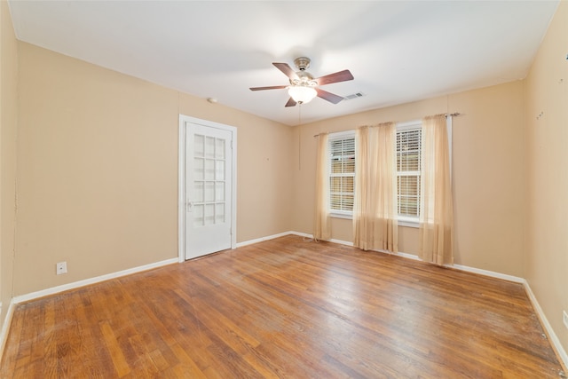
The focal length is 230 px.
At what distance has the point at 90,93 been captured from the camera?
2748 mm

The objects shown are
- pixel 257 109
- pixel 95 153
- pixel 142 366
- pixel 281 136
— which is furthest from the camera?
pixel 281 136

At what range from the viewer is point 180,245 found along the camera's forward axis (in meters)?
3.60

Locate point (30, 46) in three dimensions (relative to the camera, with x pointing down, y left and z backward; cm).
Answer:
(-150, 267, -237)

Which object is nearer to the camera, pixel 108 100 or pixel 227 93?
pixel 108 100

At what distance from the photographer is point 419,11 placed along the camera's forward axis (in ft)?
6.08

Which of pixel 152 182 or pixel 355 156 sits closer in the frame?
pixel 152 182

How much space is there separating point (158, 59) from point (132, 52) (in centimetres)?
25

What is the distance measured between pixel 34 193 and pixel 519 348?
4688 mm

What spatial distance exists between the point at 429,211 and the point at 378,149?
1.34 m

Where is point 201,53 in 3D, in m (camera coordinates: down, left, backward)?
(-1.51, 0.91, -2.51)

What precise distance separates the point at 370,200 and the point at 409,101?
1.82 m

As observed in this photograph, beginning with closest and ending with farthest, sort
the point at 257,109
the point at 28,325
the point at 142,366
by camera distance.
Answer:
the point at 142,366, the point at 28,325, the point at 257,109

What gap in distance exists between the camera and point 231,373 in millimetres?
1518

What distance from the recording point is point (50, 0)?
1810 millimetres

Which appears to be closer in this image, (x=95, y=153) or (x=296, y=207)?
(x=95, y=153)

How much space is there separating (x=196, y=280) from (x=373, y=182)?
11.0 feet

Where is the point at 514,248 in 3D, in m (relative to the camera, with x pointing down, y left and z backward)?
(0.78, -3.08, -3.01)

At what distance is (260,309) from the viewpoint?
2301 mm

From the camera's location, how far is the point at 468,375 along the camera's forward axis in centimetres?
151

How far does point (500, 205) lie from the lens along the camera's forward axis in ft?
10.2

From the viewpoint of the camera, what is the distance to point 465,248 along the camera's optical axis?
3.34 meters

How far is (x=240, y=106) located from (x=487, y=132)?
391cm
